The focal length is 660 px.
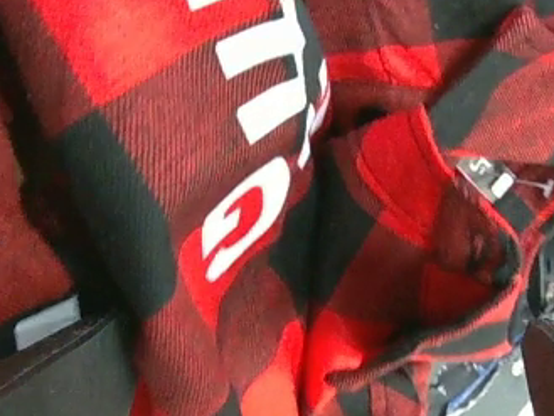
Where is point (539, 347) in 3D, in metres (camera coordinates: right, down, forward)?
(0.056, 0.030, 0.134)

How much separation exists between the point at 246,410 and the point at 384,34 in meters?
0.113

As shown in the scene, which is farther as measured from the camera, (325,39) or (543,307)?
(543,307)

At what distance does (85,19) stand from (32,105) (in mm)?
17

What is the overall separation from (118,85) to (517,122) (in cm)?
14.2

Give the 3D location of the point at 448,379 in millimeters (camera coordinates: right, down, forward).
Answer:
(87, 87, 323)

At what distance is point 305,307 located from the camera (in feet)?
0.661

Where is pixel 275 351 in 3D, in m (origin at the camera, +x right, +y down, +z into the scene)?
(0.000, 0.041, 0.188)

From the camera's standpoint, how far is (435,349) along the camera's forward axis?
18.5cm

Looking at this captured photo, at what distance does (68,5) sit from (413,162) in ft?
0.310

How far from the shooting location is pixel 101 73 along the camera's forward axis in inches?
4.25

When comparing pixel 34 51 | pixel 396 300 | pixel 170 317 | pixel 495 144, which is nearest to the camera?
pixel 34 51

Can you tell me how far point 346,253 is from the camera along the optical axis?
0.189 metres

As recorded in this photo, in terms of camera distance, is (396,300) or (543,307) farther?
(543,307)

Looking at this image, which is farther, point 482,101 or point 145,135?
point 482,101

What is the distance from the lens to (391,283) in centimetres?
18.4

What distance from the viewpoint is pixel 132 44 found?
110 millimetres

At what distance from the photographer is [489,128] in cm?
20.4

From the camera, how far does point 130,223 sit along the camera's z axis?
116mm

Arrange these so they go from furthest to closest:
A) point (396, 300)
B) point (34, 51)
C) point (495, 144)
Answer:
point (495, 144) → point (396, 300) → point (34, 51)

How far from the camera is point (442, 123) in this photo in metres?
0.196

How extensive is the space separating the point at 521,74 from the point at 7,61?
0.478ft
